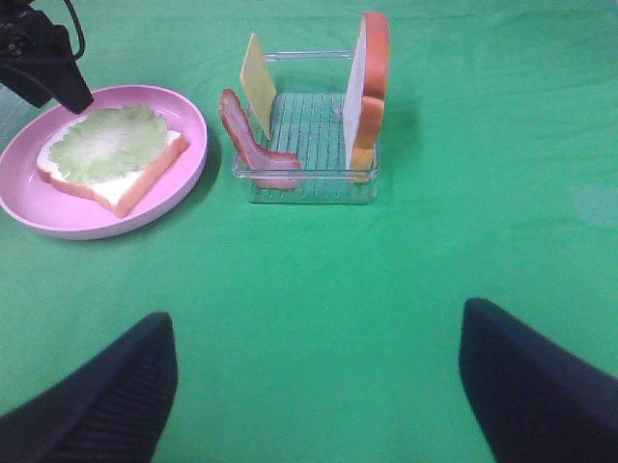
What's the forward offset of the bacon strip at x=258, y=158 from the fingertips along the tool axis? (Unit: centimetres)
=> 36.0
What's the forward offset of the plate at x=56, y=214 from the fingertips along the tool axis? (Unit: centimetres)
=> 34.4
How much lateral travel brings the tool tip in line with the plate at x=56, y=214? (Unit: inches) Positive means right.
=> -9.4
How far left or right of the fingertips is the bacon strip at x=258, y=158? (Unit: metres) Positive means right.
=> -0.046
